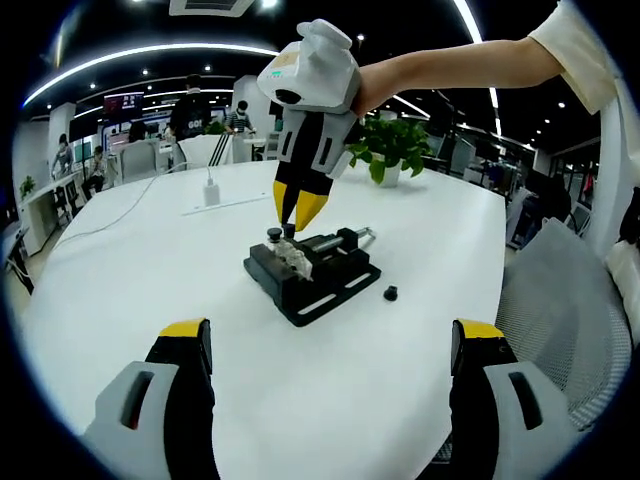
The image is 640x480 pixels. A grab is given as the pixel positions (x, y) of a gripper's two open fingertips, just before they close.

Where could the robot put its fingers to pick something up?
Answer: [[372, 302], [406, 289]]

